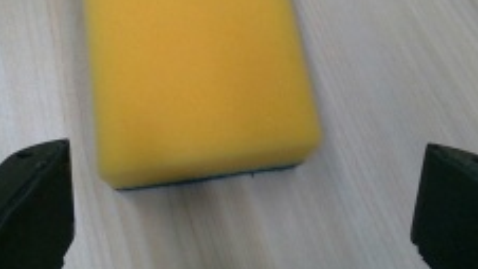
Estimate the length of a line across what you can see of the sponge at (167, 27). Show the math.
Physical size ≈ 6.7 cm
Edges: (88, 35), (293, 16)
Size in pixels = √((293 - 88)² + (35 - 16)²) = 206 px
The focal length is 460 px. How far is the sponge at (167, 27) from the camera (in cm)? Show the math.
Distance = focal length × physical size / size in pixels = 460 × 6.7 / 206 = 15.0 cm
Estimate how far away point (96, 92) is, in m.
0.145
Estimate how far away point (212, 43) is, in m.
0.149
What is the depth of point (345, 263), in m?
0.165
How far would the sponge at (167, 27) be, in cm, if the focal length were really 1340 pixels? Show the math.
Distance = focal length × physical size / size in pixels = 1340 × 6.7 / 206 = 43.6 cm
